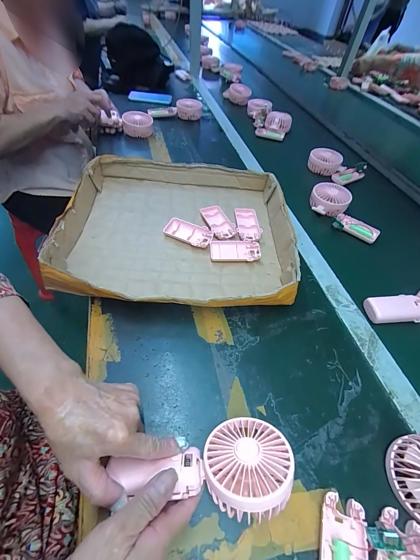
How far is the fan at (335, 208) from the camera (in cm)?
58.2
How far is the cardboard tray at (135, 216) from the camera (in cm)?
48.8
